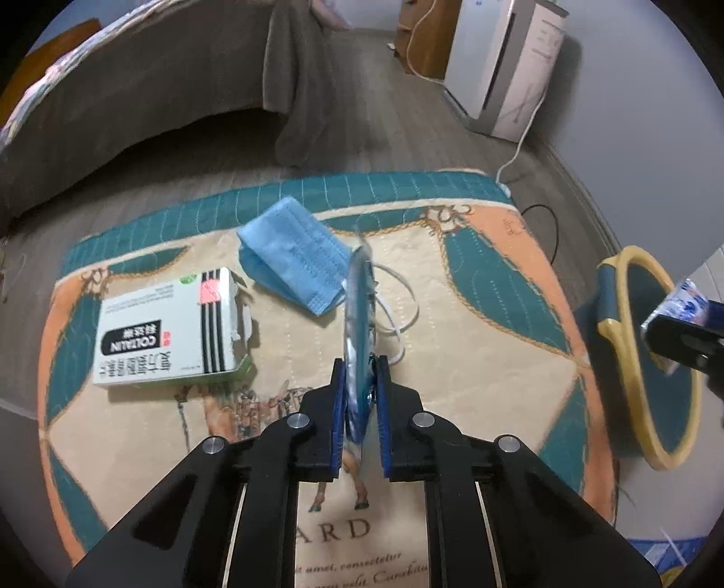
Operator: Please determine whether the spot at (261, 151) is closer to the camera than the point at (358, 312). Answer yes or no.
Robot: No.
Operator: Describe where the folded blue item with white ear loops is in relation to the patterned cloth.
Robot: The folded blue item is lying on top of the patterned cloth.
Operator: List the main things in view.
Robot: Medicine box, face mask, patterned cloth, bin, bed, white appliance, gripper, shiny packet
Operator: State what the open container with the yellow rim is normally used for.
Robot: It is normally used for holding rubbish.
